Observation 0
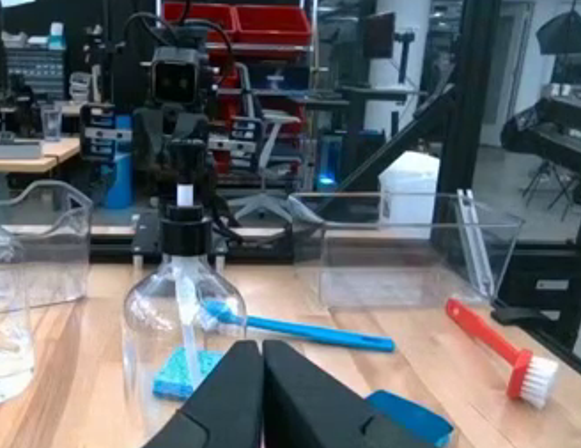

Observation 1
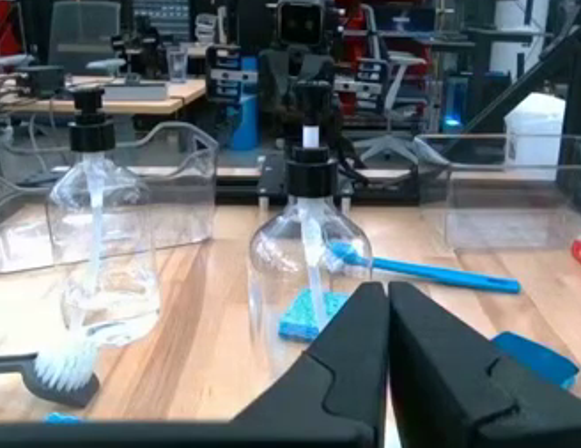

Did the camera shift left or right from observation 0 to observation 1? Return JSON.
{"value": "left"}

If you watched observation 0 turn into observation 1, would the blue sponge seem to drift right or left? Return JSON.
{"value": "right"}

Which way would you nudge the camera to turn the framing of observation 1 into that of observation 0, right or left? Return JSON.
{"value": "right"}

